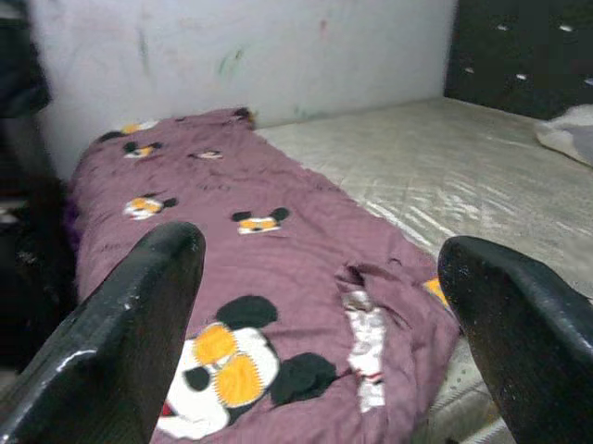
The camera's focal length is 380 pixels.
pixel [272, 246] vs pixel [251, 417] nearer camera: pixel [251, 417]
real distance pixel [272, 246] to the blanket at [277, 259]: 49 millimeters
farther item, pixel [126, 262] vs the blanket at [277, 259]: the blanket at [277, 259]
lens-to-pixel [294, 189] distance: 1003 millimeters
pixel [190, 349] camera depth: 544 millimeters
